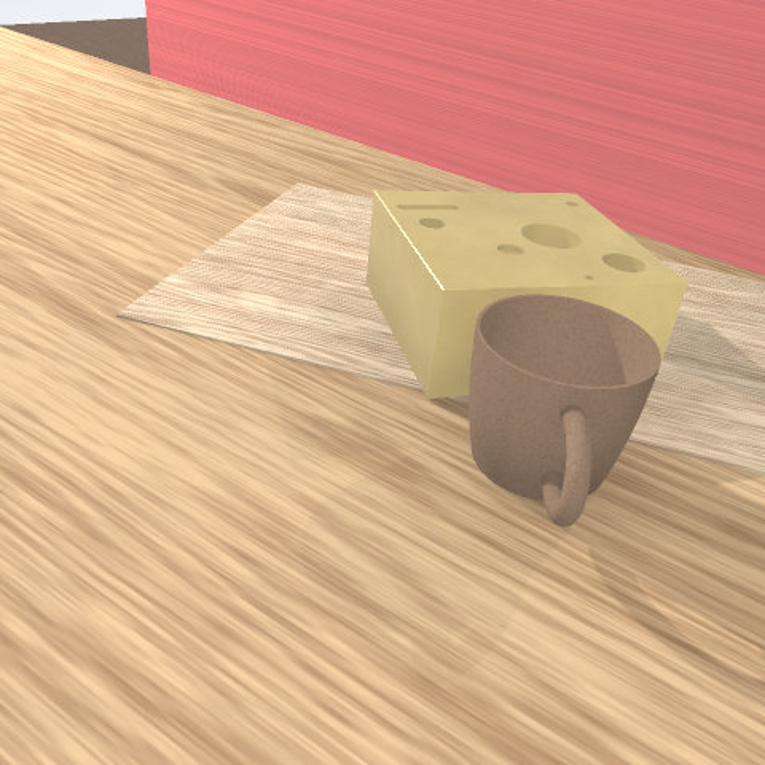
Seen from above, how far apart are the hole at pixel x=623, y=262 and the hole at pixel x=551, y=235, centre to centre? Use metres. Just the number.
0.048
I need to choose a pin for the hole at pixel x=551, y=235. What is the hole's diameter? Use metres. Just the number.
0.037
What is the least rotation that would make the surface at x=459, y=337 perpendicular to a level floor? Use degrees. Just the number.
0
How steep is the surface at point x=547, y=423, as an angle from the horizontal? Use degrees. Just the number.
86
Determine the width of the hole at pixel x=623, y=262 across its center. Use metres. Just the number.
0.025
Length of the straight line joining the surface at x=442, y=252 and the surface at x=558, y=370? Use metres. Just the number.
0.090
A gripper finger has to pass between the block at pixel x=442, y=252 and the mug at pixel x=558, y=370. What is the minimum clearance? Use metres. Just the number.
0.014
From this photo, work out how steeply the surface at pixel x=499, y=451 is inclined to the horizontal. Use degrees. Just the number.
81
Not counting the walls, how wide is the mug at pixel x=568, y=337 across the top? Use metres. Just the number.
0.080
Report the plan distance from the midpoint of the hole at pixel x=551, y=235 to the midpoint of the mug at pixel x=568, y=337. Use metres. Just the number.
0.131
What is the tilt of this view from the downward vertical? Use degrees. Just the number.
57
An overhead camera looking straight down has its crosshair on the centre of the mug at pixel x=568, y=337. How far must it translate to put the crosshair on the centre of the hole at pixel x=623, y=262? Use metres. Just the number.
0.113
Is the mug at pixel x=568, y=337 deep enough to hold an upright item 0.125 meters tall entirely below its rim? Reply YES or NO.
NO
